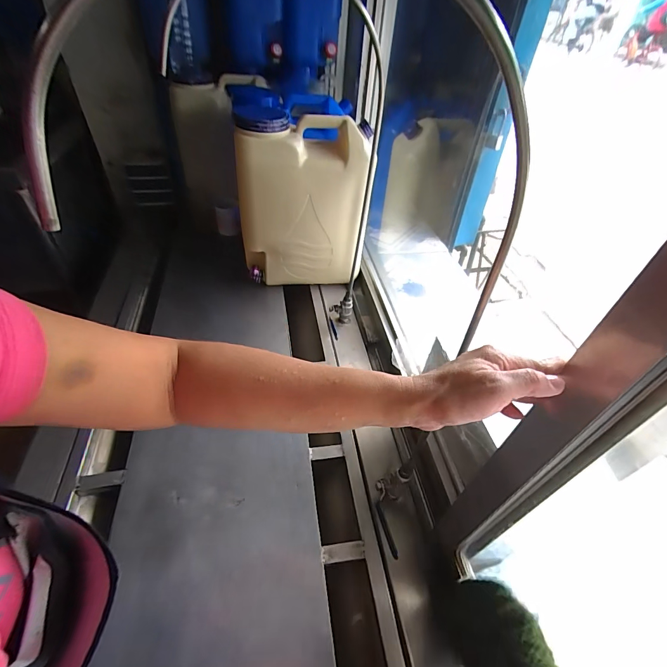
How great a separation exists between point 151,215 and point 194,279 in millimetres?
319

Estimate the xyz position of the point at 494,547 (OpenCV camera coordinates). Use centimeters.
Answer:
(26.5, 35.1, 58.7)

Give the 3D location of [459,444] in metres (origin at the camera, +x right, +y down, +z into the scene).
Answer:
(0.239, 0.209, 0.675)

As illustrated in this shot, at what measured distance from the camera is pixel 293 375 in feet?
0.969

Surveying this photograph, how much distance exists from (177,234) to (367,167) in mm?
1015

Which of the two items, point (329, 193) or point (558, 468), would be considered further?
point (329, 193)

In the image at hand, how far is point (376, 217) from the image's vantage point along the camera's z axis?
1.400 meters

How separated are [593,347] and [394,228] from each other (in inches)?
46.34

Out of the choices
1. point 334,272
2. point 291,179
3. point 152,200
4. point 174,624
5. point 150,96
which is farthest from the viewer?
point 152,200

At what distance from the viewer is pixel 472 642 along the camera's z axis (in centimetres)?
43.3

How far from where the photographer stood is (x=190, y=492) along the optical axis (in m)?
0.625

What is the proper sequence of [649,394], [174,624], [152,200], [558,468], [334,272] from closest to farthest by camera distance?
[649,394] → [558,468] → [174,624] → [334,272] → [152,200]

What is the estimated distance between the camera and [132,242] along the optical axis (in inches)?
61.20

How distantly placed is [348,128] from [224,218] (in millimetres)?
578

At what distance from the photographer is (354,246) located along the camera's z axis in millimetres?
956

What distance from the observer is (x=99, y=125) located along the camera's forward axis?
132.2 centimetres

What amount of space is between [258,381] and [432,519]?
0.482 metres

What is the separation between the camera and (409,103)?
40.50 inches

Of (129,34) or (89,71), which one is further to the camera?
(89,71)

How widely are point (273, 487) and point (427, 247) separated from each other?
103.5 cm

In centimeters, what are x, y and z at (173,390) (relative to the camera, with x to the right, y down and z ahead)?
(-13.5, 4.8, 30.2)

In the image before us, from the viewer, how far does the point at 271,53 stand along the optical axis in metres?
1.125

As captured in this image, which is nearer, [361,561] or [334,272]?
[361,561]
